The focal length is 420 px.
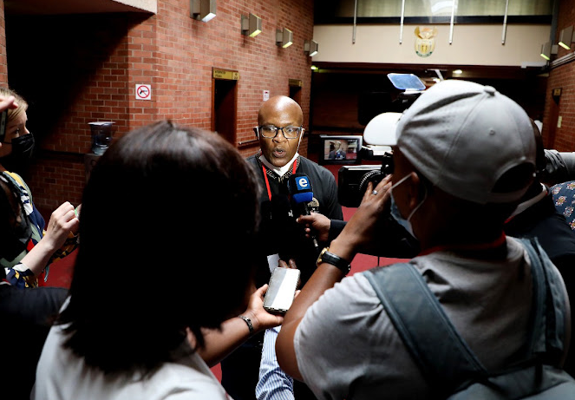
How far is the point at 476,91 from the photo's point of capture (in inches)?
31.4

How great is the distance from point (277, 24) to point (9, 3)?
530cm

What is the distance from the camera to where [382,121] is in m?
1.53

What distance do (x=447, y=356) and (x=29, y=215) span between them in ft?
6.57

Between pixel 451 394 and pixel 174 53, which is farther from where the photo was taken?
pixel 174 53

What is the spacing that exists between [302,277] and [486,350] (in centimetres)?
139

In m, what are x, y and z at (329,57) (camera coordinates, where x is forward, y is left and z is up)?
(11.36, -1.13, 3.84)

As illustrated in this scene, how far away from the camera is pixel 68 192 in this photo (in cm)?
592

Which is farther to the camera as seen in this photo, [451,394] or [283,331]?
[283,331]

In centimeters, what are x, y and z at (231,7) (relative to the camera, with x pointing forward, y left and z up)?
(693, 93, 317)

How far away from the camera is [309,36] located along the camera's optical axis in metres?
11.0

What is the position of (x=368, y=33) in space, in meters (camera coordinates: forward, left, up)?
(10.92, -2.10, 4.33)

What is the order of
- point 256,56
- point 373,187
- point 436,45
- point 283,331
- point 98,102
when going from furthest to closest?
point 436,45 > point 256,56 > point 98,102 > point 373,187 > point 283,331

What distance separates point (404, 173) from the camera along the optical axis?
89 cm

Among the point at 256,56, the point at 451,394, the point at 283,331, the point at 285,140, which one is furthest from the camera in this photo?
the point at 256,56

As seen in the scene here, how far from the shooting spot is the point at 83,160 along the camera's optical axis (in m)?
5.77

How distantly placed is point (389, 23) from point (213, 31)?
5997 millimetres

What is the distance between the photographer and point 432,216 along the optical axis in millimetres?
859

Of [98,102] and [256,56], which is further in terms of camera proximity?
[256,56]

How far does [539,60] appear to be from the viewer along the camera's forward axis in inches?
393

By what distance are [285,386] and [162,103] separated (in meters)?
4.83

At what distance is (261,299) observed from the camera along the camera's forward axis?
53.7 inches

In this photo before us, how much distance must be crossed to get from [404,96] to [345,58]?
10.2m
